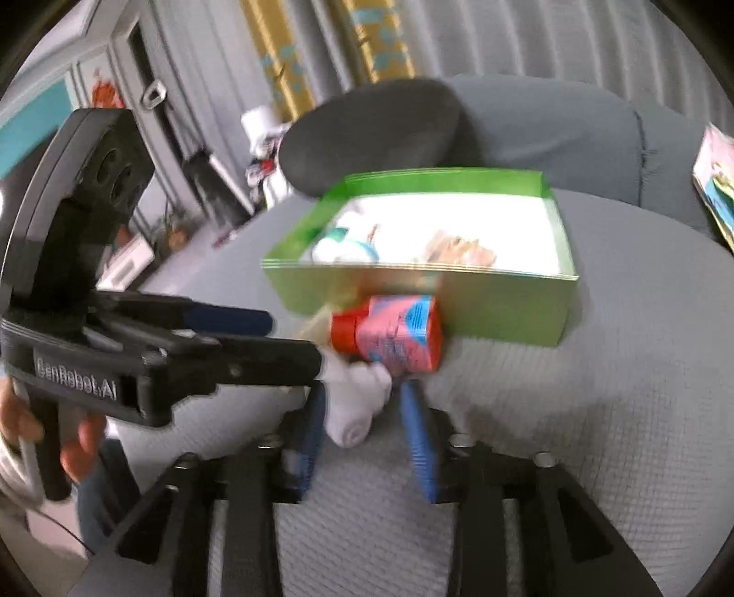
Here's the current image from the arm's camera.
Of the spot at (212, 271) and the spot at (463, 186), the one nearer the lens is the spot at (463, 186).
Looking at the spot at (449, 526) and the spot at (461, 375), the one further back is the spot at (461, 375).
Depth-wise, the spot at (253, 278) exceeds the spot at (343, 406) by 8.3 inches.
The range from the camera to the spot at (575, 245) is 10.2 inches.
Straight-line distance, the spot at (575, 245) to the spot at (343, 406): 12.2 inches.
